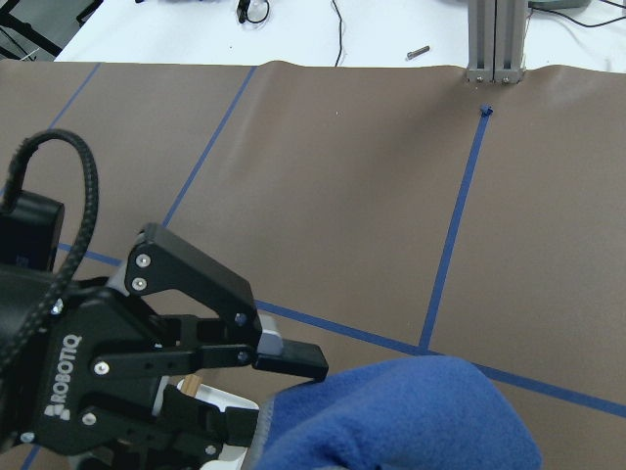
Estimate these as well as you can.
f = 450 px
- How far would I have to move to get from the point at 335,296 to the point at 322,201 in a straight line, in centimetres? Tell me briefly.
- Best guess: 13.9 cm.
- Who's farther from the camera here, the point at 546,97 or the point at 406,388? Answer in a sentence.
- The point at 546,97 is farther.
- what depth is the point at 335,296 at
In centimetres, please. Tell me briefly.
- 52.3 cm, roughly.
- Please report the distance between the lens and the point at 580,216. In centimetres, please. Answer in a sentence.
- The depth is 48.1 cm.
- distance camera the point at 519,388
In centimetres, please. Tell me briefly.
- About 41.8 cm.
